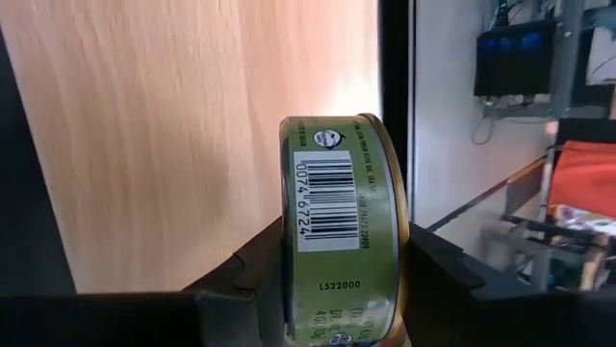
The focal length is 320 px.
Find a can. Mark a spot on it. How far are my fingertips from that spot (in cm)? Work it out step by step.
Where the fingertips would meet: pixel (344, 229), depth ≈ 10.9 cm
Can: pixel (345, 218), depth ≈ 8.2 cm
Forward = object depth - fingertip depth = 8.2 - 10.9 = -2.7 cm
Right of the fingertips ≈ -0.2 cm
Down from the fingertips ≈ -0.7 cm
Straight-line distance = √(forward² + right² + down²) = √((-2.7)² + (-0.2)² + (-0.7)²) = 2.8 cm
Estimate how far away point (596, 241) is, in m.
2.777
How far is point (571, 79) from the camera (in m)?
2.208
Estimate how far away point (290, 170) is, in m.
0.086
